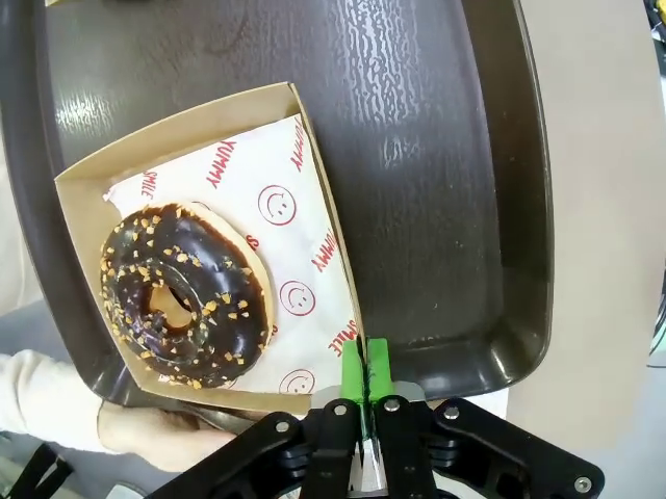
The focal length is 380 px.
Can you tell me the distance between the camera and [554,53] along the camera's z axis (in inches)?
12.06

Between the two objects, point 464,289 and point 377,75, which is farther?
point 464,289

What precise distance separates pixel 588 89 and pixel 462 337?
31.3 cm

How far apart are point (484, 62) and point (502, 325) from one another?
0.272m

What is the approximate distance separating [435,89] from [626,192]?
25.8 cm

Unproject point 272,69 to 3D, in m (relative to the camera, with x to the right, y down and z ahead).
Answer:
(-0.057, -0.179, 0.332)

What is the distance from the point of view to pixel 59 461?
7.664 feet

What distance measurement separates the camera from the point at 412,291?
39.1 centimetres

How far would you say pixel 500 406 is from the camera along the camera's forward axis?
1.374 ft

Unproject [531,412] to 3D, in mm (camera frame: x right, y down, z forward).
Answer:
(279, 220, 443)

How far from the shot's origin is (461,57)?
31.0cm

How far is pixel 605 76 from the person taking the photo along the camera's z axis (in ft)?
0.990

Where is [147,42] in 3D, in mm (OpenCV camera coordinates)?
(-199, -230, 329)

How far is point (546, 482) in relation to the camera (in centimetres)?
5.7

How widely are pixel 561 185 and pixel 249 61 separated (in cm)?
34.8

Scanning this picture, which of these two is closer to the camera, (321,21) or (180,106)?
(321,21)

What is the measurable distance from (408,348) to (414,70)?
0.294 metres

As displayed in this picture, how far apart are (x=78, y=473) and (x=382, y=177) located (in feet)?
11.710

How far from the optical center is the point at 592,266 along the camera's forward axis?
371mm

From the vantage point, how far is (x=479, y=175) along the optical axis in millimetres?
345
